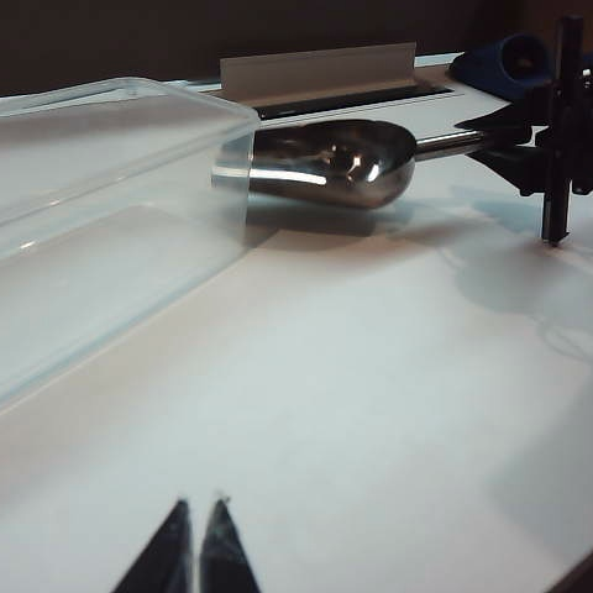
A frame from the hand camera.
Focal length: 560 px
(1) What's the distance between the gripper's fingertips and the box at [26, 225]?
Solution: 206 mm
(2) Sideways adjustment for the scoop?
Solution: right: 79 mm
(3) How much more forward travel do the fingers need to be level with the scoop?
Solution: 354 mm
